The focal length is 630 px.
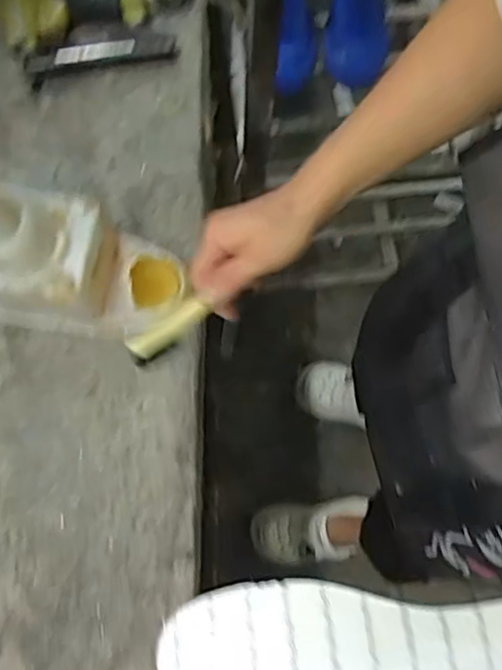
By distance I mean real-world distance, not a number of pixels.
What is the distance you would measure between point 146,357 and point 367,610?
0.234 m

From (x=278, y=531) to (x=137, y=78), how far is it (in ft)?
2.819

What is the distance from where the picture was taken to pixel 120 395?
0.662 metres

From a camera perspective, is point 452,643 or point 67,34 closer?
point 452,643

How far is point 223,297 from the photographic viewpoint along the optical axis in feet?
1.605

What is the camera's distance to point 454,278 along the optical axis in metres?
0.484

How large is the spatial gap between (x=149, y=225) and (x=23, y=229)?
189 mm

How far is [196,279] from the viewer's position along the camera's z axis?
50.3 centimetres

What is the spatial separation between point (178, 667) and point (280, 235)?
0.296 meters

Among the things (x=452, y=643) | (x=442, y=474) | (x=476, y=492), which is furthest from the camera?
(x=442, y=474)

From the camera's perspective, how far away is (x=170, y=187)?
2.407 ft

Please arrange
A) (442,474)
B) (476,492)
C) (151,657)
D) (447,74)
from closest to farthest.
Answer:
(447,74), (476,492), (442,474), (151,657)

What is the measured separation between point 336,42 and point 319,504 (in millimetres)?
828

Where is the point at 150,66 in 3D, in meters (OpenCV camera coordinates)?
(-0.118, -0.312, 0.758)

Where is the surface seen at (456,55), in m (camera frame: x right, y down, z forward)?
(0.132, -0.178, 0.417)

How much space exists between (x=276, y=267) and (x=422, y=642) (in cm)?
27.1

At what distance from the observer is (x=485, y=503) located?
47.8cm

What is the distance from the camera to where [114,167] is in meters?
0.748

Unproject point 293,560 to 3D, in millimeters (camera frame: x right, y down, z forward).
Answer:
(82, 441, 1217)

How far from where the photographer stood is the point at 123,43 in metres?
0.747

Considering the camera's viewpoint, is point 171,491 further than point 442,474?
Yes

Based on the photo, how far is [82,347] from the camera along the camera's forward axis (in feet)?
2.236

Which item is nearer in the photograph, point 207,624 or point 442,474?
point 207,624
